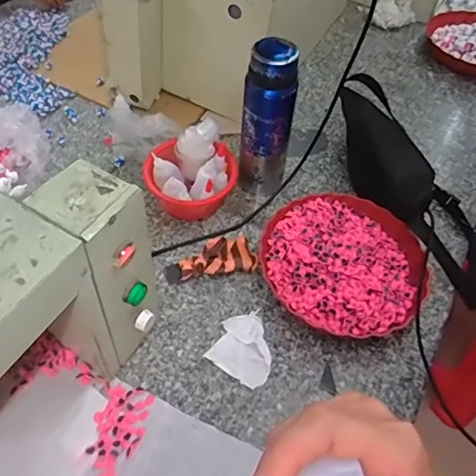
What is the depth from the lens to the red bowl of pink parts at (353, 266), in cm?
77.1
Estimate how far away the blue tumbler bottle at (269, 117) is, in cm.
81.0
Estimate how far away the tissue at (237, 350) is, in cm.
70.0
